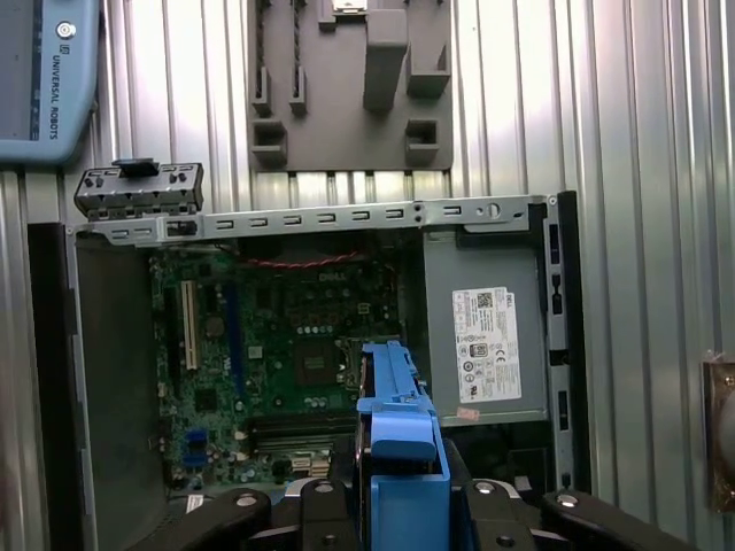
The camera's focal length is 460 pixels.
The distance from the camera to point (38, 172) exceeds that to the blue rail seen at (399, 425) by 33.6 centimeters.
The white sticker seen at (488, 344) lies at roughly 31.2 centimeters from the camera.
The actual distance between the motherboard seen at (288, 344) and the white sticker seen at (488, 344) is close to 21.4 centimeters.
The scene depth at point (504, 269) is 31.1 centimeters.
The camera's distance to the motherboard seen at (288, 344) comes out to 45.1 centimeters.
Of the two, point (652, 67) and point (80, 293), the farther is point (652, 67).
